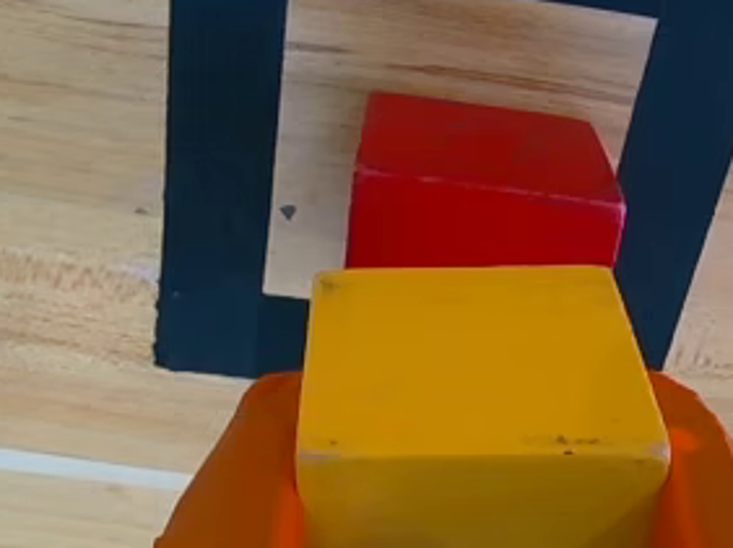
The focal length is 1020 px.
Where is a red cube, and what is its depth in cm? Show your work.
Location: (482, 180)
Edges: (354, 179), (617, 179)
Size in pixels = 617 - 354 = 263 px
True size ≈ 4.0 cm
Distance = focal length · true size / size in pixels = 1020 · 4.0 / 263 = 15.5 cm
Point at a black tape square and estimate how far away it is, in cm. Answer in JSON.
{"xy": [230, 97], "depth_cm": 18.0}
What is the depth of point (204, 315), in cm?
20.3
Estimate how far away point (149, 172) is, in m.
0.188
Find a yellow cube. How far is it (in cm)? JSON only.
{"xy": [482, 411], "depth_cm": 12.0}
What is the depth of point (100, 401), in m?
0.213
